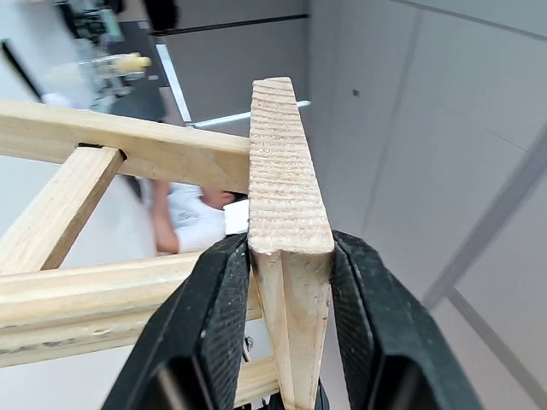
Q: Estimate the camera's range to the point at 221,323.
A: 0.064 m
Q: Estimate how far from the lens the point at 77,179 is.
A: 0.125 m
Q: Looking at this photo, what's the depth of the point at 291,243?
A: 0.085 m
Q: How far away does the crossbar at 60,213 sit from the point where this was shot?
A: 0.113 m
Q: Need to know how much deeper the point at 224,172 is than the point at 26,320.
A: 0.069 m
